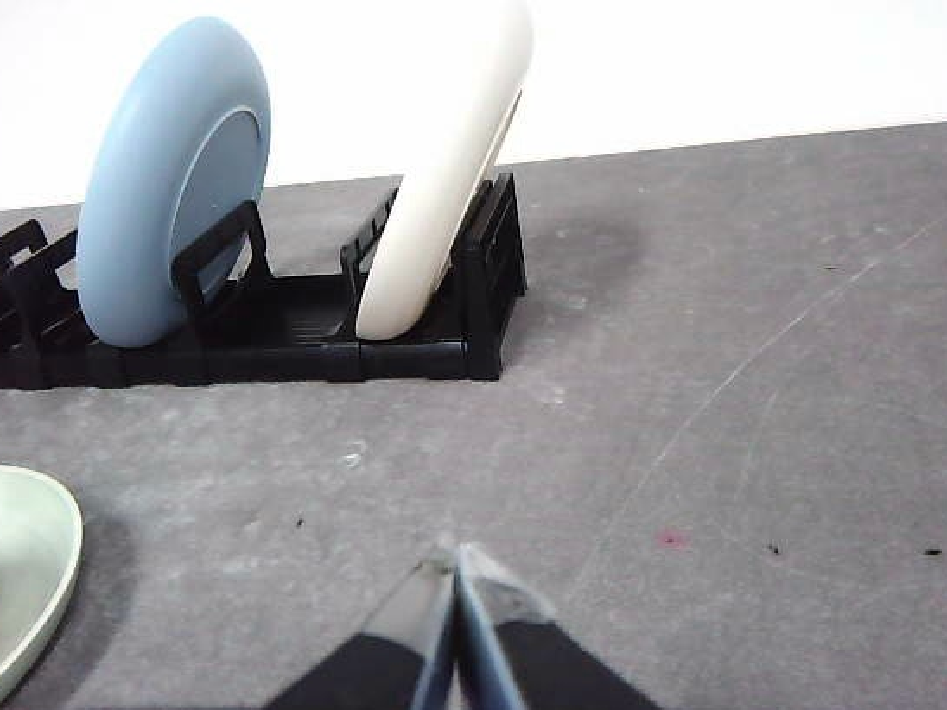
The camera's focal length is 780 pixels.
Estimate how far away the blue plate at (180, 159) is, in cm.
42.6
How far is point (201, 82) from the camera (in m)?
0.392
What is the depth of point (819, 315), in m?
0.428
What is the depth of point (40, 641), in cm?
29.2
